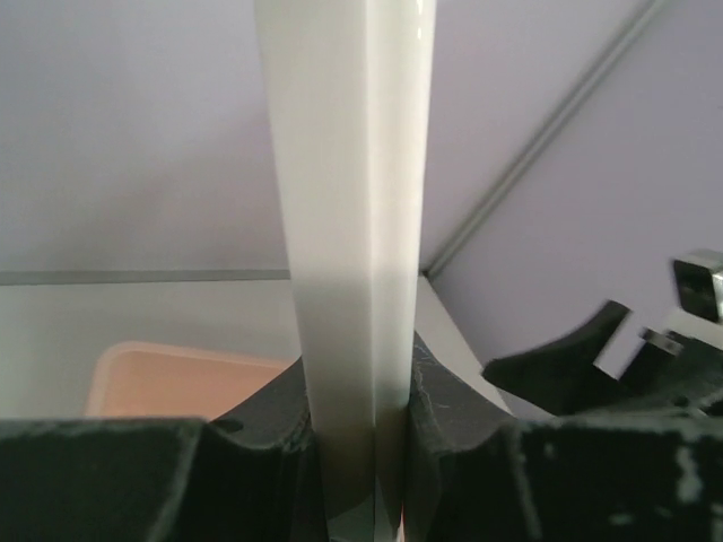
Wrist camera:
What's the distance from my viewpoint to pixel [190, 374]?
~483 millimetres.
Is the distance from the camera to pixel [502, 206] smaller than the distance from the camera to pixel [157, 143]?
No.
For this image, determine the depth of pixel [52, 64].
~454 millimetres.
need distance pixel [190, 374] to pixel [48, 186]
~272 millimetres.
